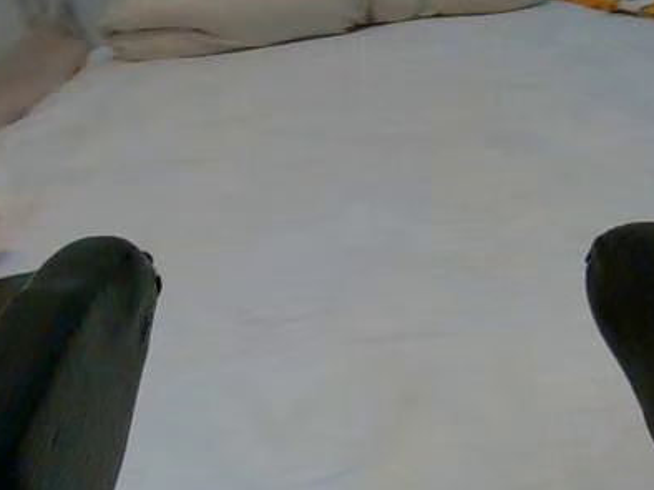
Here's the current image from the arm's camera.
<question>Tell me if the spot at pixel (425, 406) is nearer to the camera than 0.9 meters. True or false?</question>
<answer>true</answer>
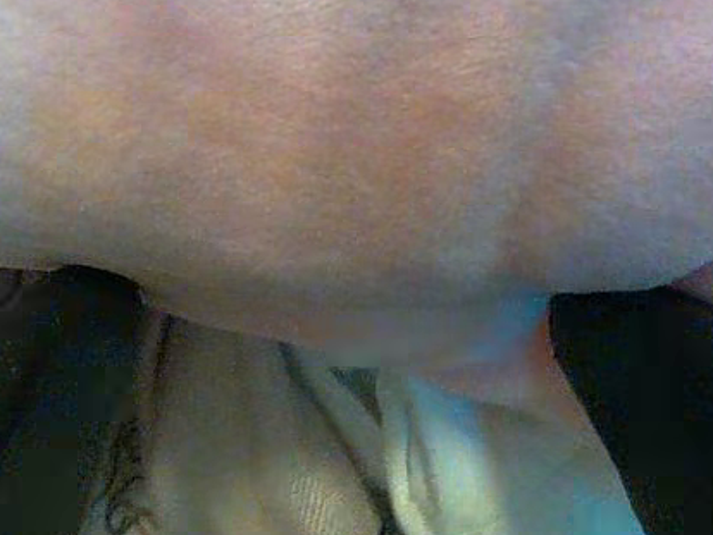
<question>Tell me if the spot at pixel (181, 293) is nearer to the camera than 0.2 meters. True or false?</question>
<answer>true</answer>
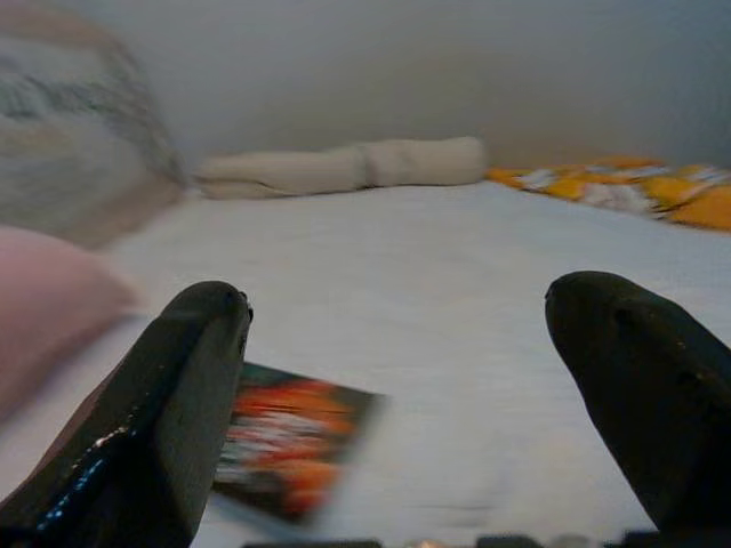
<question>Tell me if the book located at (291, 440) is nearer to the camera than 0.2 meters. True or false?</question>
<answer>false</answer>
